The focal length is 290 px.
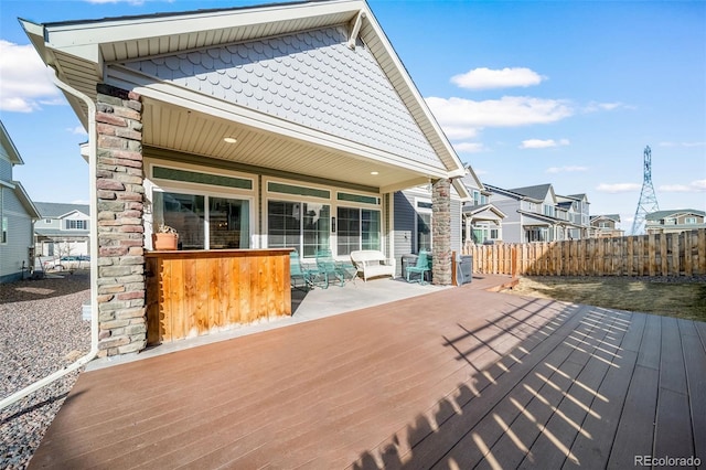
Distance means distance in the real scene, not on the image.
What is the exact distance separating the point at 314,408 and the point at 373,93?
5.73 metres

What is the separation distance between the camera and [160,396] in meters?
2.29

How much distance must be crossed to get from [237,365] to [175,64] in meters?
3.58

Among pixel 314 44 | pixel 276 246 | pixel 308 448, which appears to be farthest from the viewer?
pixel 276 246

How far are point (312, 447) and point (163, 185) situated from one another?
5.70 metres

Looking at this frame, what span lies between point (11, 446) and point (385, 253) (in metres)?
8.40

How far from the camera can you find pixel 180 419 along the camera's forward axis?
2.00 metres

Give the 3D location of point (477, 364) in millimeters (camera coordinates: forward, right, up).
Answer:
(2879, 1247, -1302)

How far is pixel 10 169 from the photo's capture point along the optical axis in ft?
38.9

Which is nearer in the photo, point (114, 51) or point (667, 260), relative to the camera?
point (114, 51)

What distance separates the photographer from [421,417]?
6.55 ft

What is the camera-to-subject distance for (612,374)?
2689 mm

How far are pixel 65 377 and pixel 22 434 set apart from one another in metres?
0.98

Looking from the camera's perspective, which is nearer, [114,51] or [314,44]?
[114,51]

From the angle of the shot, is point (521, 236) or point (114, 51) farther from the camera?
point (521, 236)

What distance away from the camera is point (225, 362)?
2.94 meters

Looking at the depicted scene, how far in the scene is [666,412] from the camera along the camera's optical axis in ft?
6.86

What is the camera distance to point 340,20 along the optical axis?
533 cm

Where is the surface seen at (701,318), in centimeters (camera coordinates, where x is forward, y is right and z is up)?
(460, 559, -134)

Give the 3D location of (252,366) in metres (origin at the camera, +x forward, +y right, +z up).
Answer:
(2.84, -1.00, -1.31)

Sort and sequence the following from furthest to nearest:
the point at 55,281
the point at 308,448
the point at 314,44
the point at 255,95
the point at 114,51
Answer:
1. the point at 55,281
2. the point at 314,44
3. the point at 255,95
4. the point at 114,51
5. the point at 308,448

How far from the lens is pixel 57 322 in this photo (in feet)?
16.5

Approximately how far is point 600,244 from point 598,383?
30.6 feet
